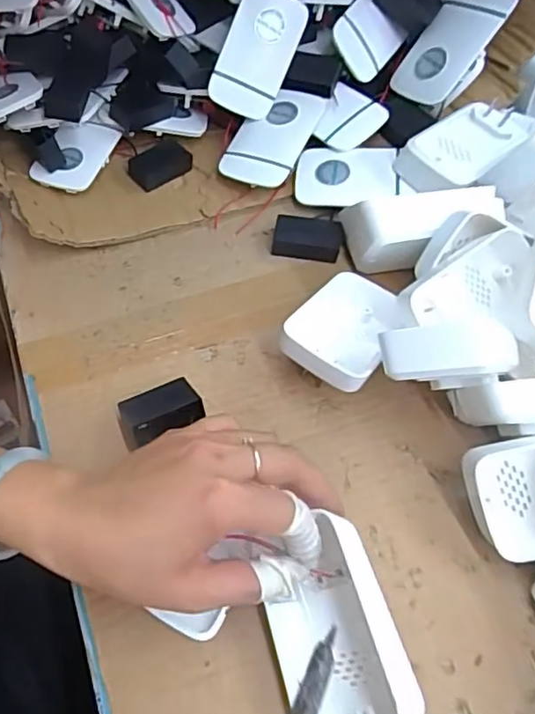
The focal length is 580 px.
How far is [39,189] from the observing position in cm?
44.5

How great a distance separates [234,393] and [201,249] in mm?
129

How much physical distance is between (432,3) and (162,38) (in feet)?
0.780

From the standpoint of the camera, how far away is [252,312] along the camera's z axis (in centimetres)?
43.5

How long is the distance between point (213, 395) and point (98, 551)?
150 mm

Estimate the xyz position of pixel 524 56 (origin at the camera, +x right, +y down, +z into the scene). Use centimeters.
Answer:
(20.4, -25.5, 53.1)

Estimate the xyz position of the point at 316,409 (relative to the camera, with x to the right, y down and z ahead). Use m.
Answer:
(0.025, 0.031, 0.404)

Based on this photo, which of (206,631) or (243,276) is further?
(243,276)

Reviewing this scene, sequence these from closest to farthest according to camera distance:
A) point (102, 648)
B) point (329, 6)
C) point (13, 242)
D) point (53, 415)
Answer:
point (102, 648)
point (53, 415)
point (13, 242)
point (329, 6)

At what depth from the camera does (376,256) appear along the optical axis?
43.4 centimetres

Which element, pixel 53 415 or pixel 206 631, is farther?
pixel 53 415

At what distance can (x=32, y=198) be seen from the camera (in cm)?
43.4

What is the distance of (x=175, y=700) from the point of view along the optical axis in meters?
0.310

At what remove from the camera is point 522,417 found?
0.372 meters

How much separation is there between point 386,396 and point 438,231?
0.375ft

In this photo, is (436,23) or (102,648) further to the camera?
(436,23)

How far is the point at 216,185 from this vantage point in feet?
1.582

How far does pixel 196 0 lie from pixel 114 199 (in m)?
0.189

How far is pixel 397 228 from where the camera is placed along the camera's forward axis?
424 millimetres

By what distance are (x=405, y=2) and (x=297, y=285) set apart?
0.270 meters

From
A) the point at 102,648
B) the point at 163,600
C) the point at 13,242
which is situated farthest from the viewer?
the point at 13,242

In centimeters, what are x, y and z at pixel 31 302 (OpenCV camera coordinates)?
(-18.2, -4.3, 41.0)

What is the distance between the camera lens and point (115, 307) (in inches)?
16.43
